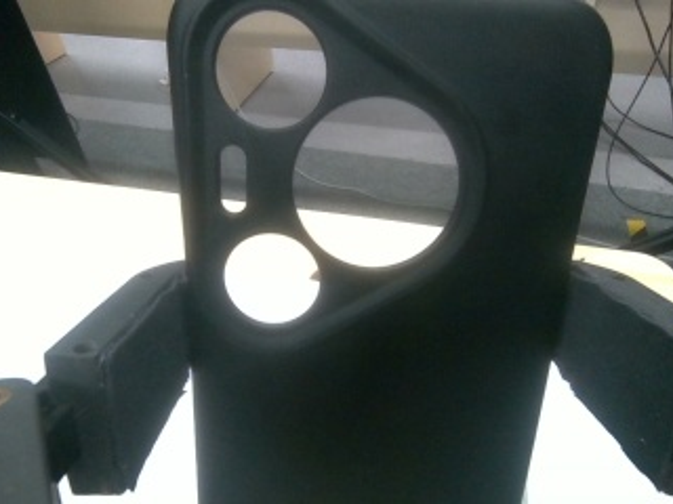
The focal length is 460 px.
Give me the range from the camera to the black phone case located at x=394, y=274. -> about 0.086 m
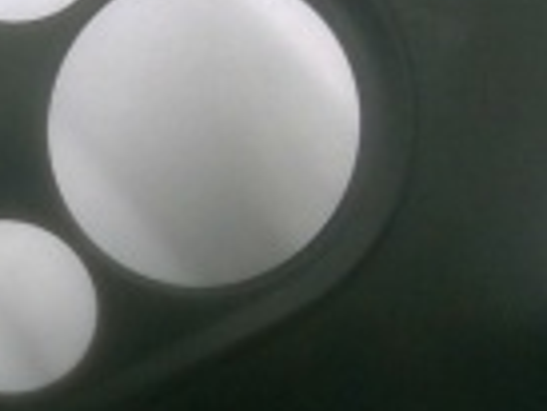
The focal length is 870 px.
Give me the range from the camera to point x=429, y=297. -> about 0.083 m
